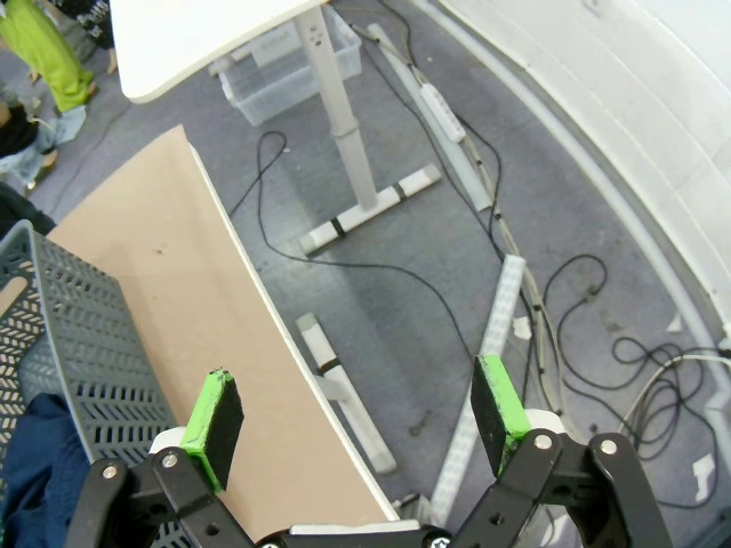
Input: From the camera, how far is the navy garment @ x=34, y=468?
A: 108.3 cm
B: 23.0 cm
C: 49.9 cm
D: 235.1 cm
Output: B
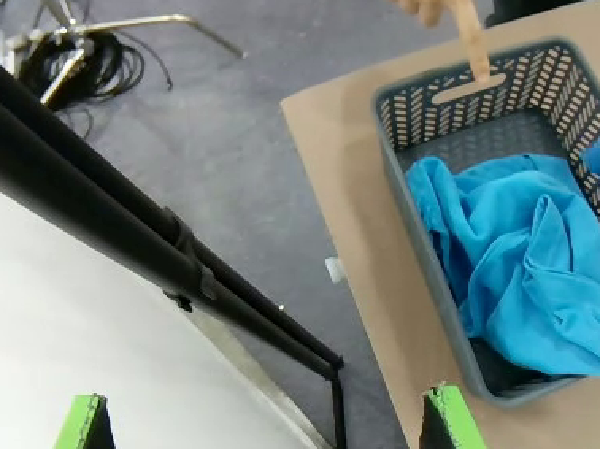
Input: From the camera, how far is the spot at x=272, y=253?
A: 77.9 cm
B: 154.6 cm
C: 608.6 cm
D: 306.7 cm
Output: B
